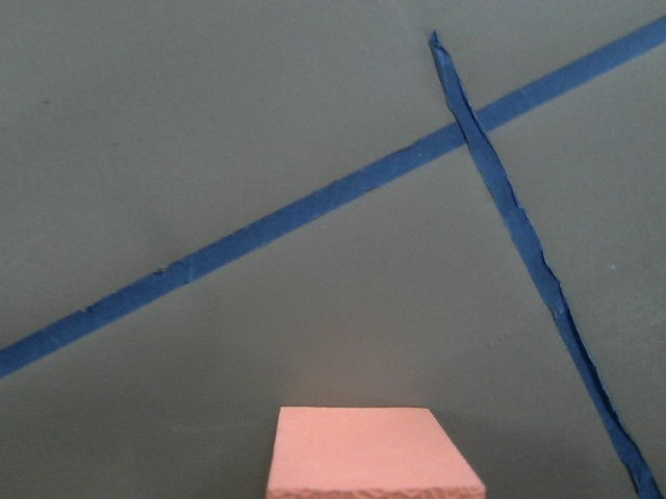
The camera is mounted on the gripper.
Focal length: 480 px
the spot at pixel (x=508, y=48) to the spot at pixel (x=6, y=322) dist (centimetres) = 22.9
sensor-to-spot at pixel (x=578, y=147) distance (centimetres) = 20.0
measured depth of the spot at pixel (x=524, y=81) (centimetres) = 19.9
